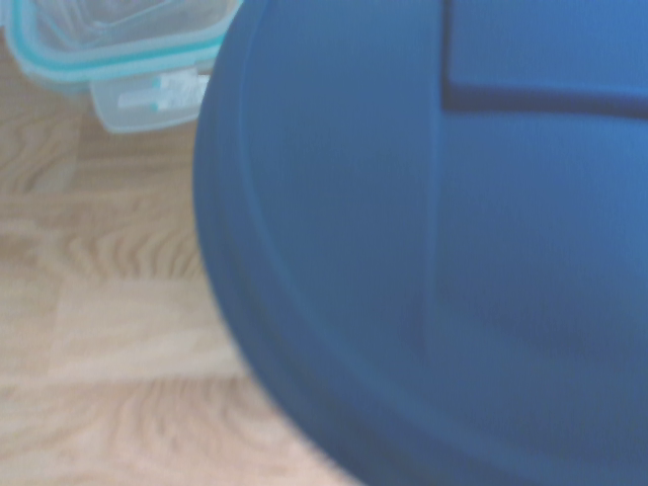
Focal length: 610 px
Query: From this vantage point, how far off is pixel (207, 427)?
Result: It's about 28.3 centimeters away.
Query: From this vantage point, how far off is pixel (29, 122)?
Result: It's about 34.2 centimeters away.
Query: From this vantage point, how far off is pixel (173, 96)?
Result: It's about 29.5 centimeters away.
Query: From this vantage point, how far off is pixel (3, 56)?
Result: It's about 35.6 centimeters away.
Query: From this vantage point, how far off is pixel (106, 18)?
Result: It's about 29.8 centimeters away.
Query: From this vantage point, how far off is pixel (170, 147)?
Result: It's about 33.3 centimeters away.
